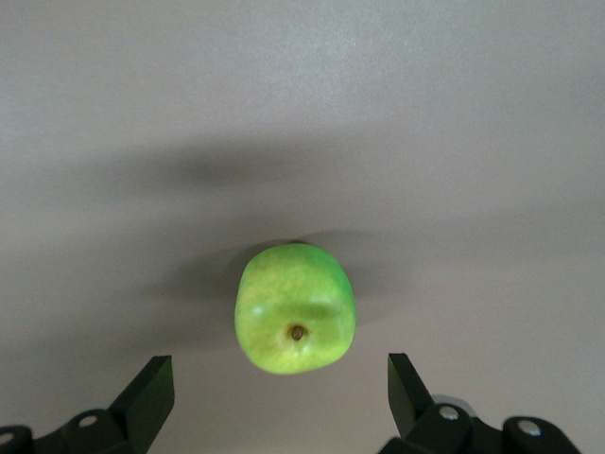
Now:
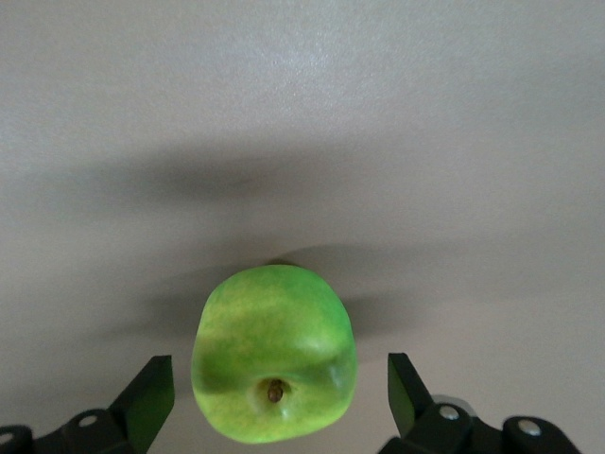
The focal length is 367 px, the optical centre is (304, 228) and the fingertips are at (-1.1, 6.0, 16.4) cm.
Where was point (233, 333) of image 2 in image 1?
[269, 289]
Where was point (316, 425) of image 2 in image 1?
[325, 359]
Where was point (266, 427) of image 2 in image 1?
[289, 360]
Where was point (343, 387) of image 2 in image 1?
[346, 331]
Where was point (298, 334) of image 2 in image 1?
[315, 291]
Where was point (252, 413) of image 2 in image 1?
[280, 348]
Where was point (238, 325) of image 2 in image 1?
[273, 284]
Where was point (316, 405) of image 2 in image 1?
[326, 343]
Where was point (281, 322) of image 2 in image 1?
[304, 282]
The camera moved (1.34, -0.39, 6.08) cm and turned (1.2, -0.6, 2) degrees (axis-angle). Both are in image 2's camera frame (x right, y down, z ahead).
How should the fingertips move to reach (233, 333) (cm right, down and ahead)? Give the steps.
In image 1: (269, 289)
Lens distortion: small
Without the rotation = (269, 289) rotated by (-1.2, 0.6, -2) degrees = (275, 298)
Shift in x = 275 - 233 = 42 px
Pixels from centre = 275 - 304 = -29 px
Depth = (focal length · move right - pixels from centre · move ahead) / shift = (367 · 1.34 - (-29) · 6.08) / 42 = (491.78 - (-176.32)) / 42 = 668.1 / 42 = 15.9 cm
Right of the camera = (x - centre x) · depth / focal length = (233 - 304) · 15.9 / 367 = -3.1 cm
Down from the camera = (y - centre y) · depth / focal length = (333 - 228) · 15.9 / 367 = 4.5 cm
Offset = (right, down, depth) - fingertips = (-3.1, 4.5, 15.9) - (-1.1, 6.0, 16.4) = (-2.0, -1.5, -0.5) cm
Would closing now pinch that exact spot? maybe
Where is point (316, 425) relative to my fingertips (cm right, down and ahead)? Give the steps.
In image 1: (325, 359)
Lens distortion: small
Without the rotation = (325, 359) rotated by (-1.2, 0.6, -2) degrees = (334, 367)
Shift in y = 367 - 425 = -58 px
Pixels from centre = 367 - 228 = 139 px
Depth = (focal length · move down - pixels from centre · move ahead) / shift = (367 · (-0.39) - 139 · 6.08) / (-58) = (-143.13 - 845.12) / (-58) = -988.25 / (-58) = 17.0 cm
Right of the camera = (x - centre x) · depth / focal length = (316 - 304) · 17.0 / 367 = 0.6 cm
Down from the camera = (y - centre y) · depth / focal length = (425 - 228) · 17.0 / 367 = 9.1 cm
Offset = (right, down, depth) - fingertips = (0.6, 9.1, 17.0) - (-1.1, 6.0, 16.4) = (1.7, 3.1, 0.6) cm
Would closing now pinch that exact spot? no
